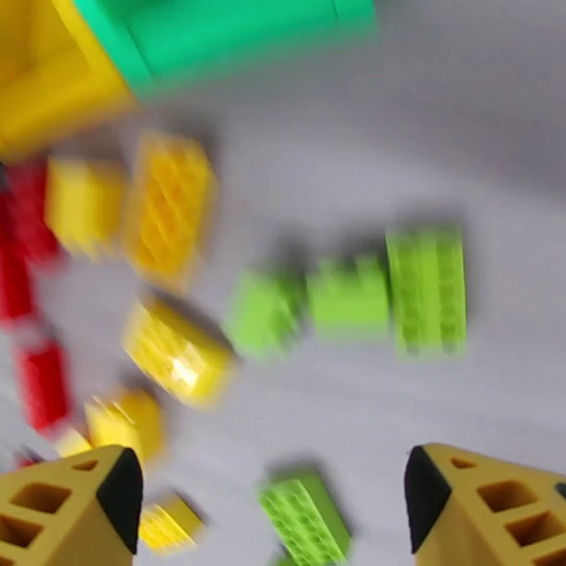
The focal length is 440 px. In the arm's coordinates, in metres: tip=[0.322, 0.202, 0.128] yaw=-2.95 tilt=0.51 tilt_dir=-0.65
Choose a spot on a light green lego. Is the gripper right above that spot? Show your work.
Light green lego: pixel (302, 512)
Going straight down, the gripper lands at: (374, 332)
Error right in the picture ~ -0.028 m
Error up in the picture ~ -0.099 m
Picture right, in the arm's axes = (cos(yaw), sin(yaw)) = (cos(-2.95), sin(-2.95)) = (-0.982, -0.190)
Picture up, in the arm's axes = (-sin(yaw), cos(yaw)) = (0.190, -0.982)
Move = error right * picture right + error up * picture up = -0.028 * (-0.982, -0.190) + (-0.099) * (0.190, -0.982) = (0.009, 0.103) m
Goal = tip + move = (0.322, 0.202) + (0.009, 0.103) = (0.331, 0.305) m
Distance to move = sqrt(0.009**2 + 0.103**2) = 0.103 m
Lined up (within 0.02 m)? 0.103 >= 0.02, so no
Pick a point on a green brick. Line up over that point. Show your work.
Green brick: pixel (348, 298)
Going straight down, the gripper lands at: (374, 332)
Error right in the picture ~ -0.007 m
Error up in the picture ~ 0.023 m
Picture right, in the arm's axes = (cos(yaw), sin(yaw)) = (cos(-2.95), sin(-2.95)) = (-0.982, -0.190)
Picture up, in the arm's axes = (-sin(yaw), cos(yaw)) = (0.190, -0.982)
Move = error right * picture right + error up * picture up = -0.007 * (-0.982, -0.190) + 0.023 * (0.190, -0.982) = (0.011, -0.021) m
Goal = tip + move = (0.322, 0.202) + (0.011, -0.021) = (0.333, 0.181) m
Distance to move = sqrt(0.011**2 + (-0.021)**2) = 0.024 m
Lined up before moving (within 0.02 m)? 0.024 >= 0.02, so no
